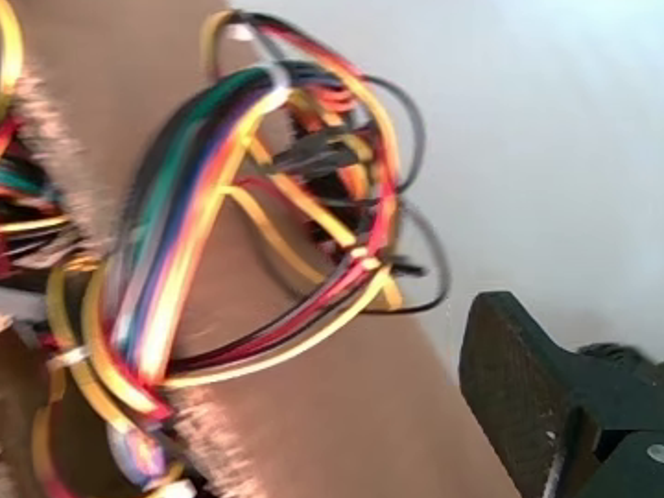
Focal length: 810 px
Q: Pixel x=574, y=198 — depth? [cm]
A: ~42.1 centimetres.
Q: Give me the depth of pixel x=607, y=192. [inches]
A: ~16.5 inches.
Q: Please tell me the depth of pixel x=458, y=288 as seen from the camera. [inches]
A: ~16.6 inches.
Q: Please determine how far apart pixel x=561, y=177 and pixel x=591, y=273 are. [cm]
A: ~4.9 centimetres.
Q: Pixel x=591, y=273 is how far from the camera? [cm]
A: ~41.9 centimetres.
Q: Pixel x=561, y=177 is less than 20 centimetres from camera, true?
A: No.
